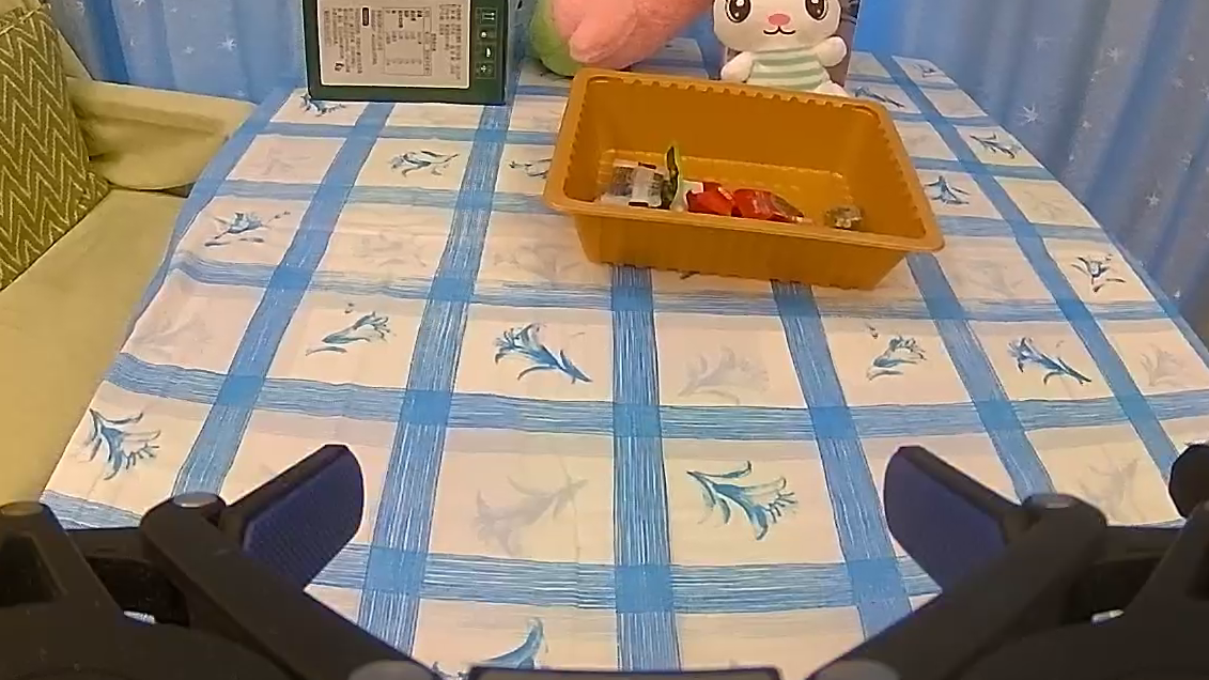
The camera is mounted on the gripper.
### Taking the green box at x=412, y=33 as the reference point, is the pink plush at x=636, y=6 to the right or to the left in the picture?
right

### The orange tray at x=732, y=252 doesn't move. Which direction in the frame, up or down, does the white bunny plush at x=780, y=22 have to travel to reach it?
down

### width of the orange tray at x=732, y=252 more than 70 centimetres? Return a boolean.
false

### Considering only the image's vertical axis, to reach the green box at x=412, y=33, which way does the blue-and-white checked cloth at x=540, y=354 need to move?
up

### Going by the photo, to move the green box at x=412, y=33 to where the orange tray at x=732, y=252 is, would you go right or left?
right

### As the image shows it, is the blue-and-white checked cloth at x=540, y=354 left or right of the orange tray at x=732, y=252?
left

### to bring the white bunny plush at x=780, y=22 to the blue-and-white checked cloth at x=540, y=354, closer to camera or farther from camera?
closer

